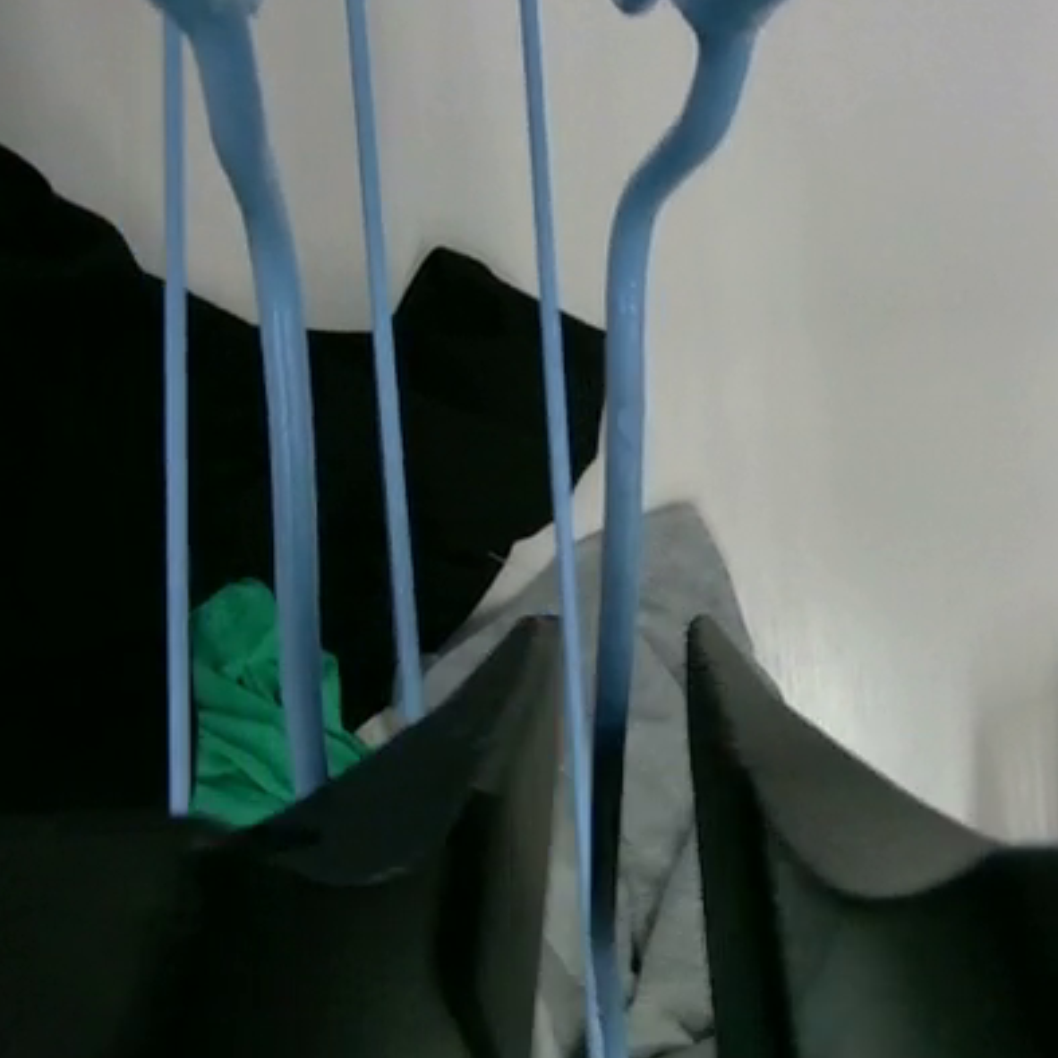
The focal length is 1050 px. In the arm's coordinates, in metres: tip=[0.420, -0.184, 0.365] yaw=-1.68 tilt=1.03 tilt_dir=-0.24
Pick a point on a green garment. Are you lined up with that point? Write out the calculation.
Green garment: at (240, 790)
Where the gripper would land if lowered vertically: (475, 651)
Error right in the image ≈ -0.094 m
Error up in the image ≈ -0.056 m
Image right, in the arm's axes = (cos(yaw), sin(yaw)) = (cos(-1.68), sin(-1.68)) = (-0.109, -0.994)
Image up, in the arm's axes = (-sin(yaw), cos(yaw)) = (0.994, -0.109)
Move = error right · image right + error up · image up = -0.094 · (-0.109, -0.994) + (-0.056) · (0.994, -0.109) = (-0.045, 0.100) m
Goal = tip + move = (0.420, -0.184) + (-0.045, 0.100) = (0.375, -0.084) m
Distance to move = √((-0.045)² + 0.100²) = 0.110 m
Lined up (within 0.02 m)? 0.110 ≥ 0.02, so no
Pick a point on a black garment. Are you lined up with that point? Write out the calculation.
Black garment: at (20, 312)
Where the gripper would land if lowered vertically: (475, 651)
Error right in the image ≈ -0.163 m
Error up in the image ≈ 0.113 m
Image right, in the arm's axes = (cos(yaw), sin(yaw)) = (cos(-1.68), sin(-1.68)) = (-0.109, -0.994)
Image up, in the arm's axes = (-sin(yaw), cos(yaw)) = (0.994, -0.109)
Move = error right · image right + error up · image up = -0.163 · (-0.109, -0.994) + 0.113 · (0.994, -0.109) = (0.130, 0.150) m
Goal = tip + move = (0.420, -0.184) + (0.130, 0.150) = (0.550, -0.034) m
Distance to move = √(0.130² + 0.150²) = 0.198 m
Lined up (within 0.02 m)? 0.198 ≥ 0.02, so no
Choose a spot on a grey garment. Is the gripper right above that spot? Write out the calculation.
Grey garment: at (669, 1024)
Where the gripper would land if lowered vertically: (475, 651)
Error right in the image ≈ 0.083 m
Error up in the image ≈ -0.159 m
Image right, in the arm's axes = (cos(yaw), sin(yaw)) = (cos(-1.68), sin(-1.68)) = (-0.109, -0.994)
Image up, in the arm's axes = (-sin(yaw), cos(yaw)) = (0.994, -0.109)
Move = error right · image right + error up · image up = 0.083 · (-0.109, -0.994) + (-0.159) · (0.994, -0.109) = (-0.167, -0.065) m
Goal = tip + move = (0.420, -0.184) + (-0.167, -0.065) = (0.253, -0.249) m
Distance to move = √((-0.167)² + (-0.065)²) = 0.179 m
Lined up (within 0.02 m)? 0.179 ≥ 0.02, so no
